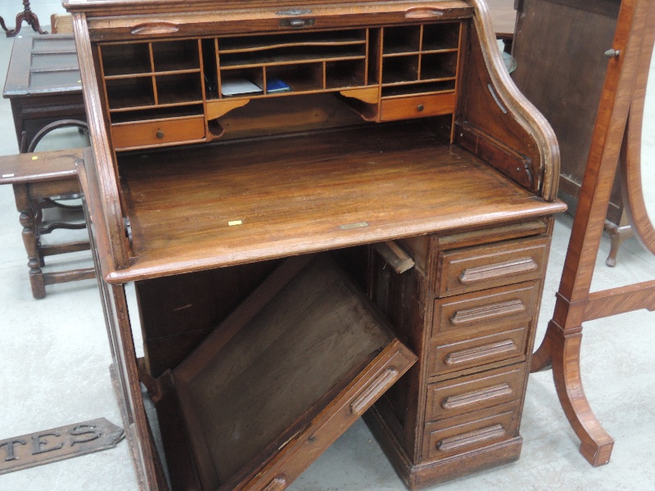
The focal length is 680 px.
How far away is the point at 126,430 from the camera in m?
2.19

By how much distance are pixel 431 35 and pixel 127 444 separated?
1610 millimetres

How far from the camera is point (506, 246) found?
1787 millimetres

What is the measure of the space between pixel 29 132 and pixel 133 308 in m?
1.39

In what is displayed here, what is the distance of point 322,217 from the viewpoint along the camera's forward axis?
1.70 m

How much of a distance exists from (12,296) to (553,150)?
8.02 feet

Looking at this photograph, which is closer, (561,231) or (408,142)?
(408,142)

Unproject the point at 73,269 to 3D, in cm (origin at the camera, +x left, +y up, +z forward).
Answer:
(120, -12, 326)

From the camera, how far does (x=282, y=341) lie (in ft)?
7.34

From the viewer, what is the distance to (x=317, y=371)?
203cm

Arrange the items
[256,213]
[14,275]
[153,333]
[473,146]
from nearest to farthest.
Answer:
[256,213]
[473,146]
[153,333]
[14,275]

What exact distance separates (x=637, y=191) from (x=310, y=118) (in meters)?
1.03

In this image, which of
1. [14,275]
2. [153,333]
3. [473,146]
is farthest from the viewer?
[14,275]

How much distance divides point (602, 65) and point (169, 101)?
2128mm

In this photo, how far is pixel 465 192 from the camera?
183 centimetres

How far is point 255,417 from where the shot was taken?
6.82ft

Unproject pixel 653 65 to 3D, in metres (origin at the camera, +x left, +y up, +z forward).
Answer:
(-2.81, 1.55, 5.85)

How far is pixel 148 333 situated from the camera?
2419 mm

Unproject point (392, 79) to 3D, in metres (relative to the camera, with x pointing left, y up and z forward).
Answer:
(-0.19, 0.49, 2.03)

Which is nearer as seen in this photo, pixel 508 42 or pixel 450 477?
pixel 450 477

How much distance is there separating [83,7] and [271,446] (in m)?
1.22

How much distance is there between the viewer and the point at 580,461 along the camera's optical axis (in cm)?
214

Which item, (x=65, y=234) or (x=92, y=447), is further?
(x=65, y=234)
